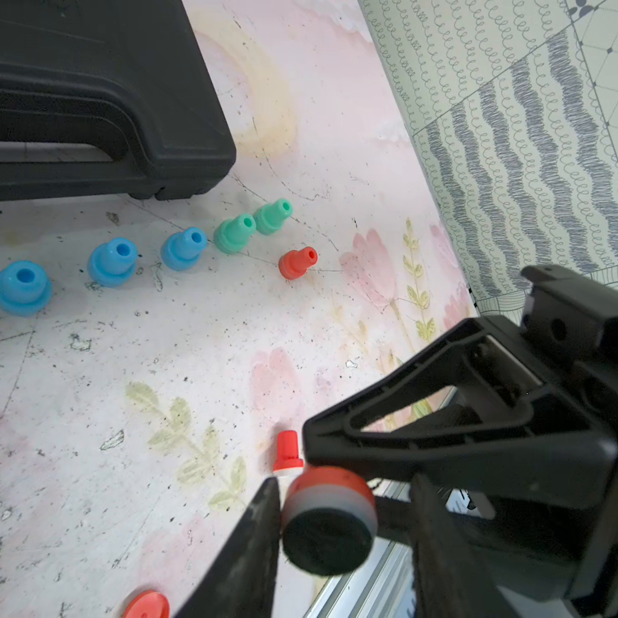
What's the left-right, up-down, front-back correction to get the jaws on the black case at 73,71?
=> 0.156 m left, 0.108 m up, 0.170 m forward
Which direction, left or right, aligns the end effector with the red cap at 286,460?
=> left
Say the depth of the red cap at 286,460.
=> 0.288 m
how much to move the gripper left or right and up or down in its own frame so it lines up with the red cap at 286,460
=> 0.050 m left, 0.153 m down
